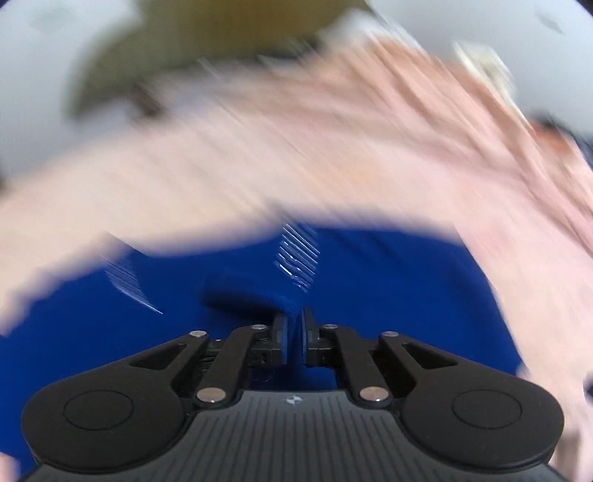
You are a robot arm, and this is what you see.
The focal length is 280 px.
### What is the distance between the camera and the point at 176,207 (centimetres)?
27.9cm

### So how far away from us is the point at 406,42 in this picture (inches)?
20.4in

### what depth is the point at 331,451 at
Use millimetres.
42mm

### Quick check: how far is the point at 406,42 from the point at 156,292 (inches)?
29.5in

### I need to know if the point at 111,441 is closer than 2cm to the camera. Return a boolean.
false

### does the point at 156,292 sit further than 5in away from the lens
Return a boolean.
true

